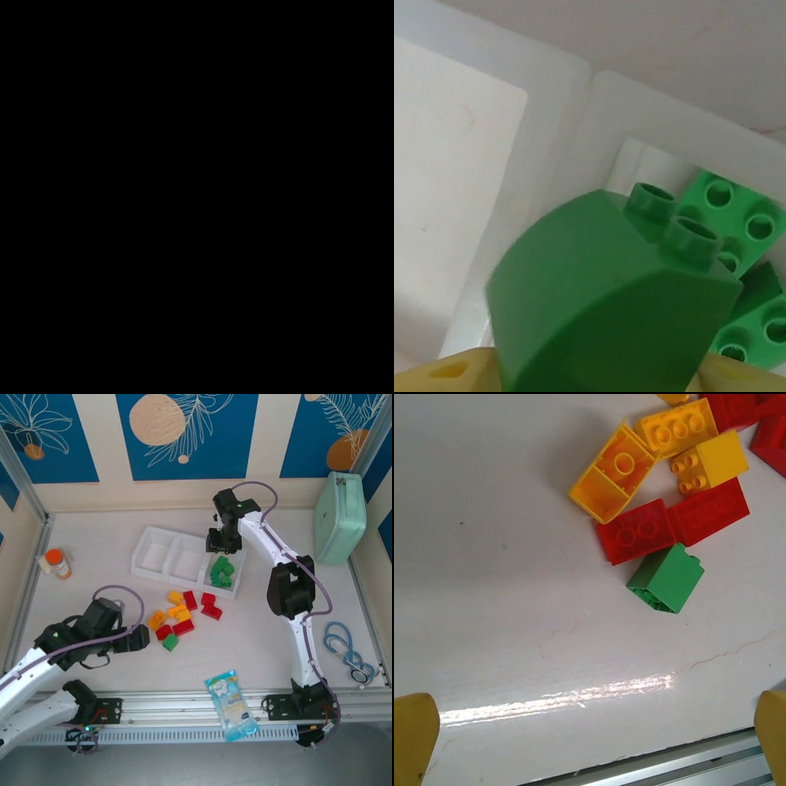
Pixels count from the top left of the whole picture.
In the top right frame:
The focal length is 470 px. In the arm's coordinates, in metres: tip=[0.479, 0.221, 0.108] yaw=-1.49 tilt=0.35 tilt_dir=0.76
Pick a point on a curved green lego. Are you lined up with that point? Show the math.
Curved green lego: pixel (604, 305)
Going straight down, the gripper lands at: (590, 370)
Offset right in the image ≈ 0.005 m
Offset up in the image ≈ 0.021 m
Image right, in the arm's axes = (cos(yaw), sin(yaw)) = (cos(-1.49), sin(-1.49)) = (0.081, -0.997)
Image up, in the arm's axes = (-sin(yaw), cos(yaw)) = (0.997, 0.081)
Move = offset right × image right + offset up × image up = 0.005 × (0.081, -0.997) + 0.021 × (0.997, 0.081) = (0.021, -0.003) m
New position = tip + move = (0.479, 0.221) + (0.021, -0.003) = (0.500, 0.218) m
Distance to move = √(0.021² + (-0.003)²) = 0.021 m
Lined up (within 0.02 m)? 0.021 ≥ 0.02, so no
